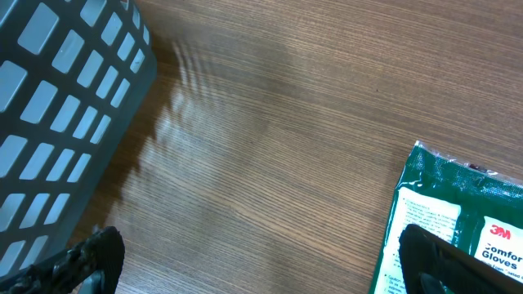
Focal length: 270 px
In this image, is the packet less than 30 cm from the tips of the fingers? Yes
